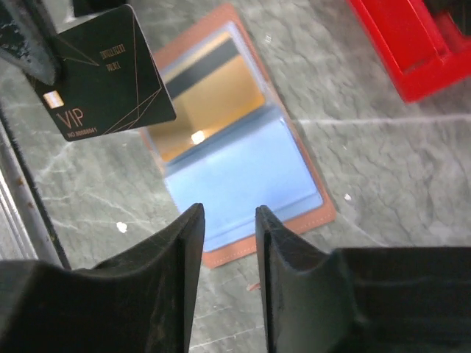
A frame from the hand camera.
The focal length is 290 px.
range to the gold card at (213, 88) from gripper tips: 9 centimeters
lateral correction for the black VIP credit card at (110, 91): left: 7 centimeters
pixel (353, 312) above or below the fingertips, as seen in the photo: below
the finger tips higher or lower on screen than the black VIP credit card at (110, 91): lower
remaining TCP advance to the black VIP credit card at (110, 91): 5 centimeters
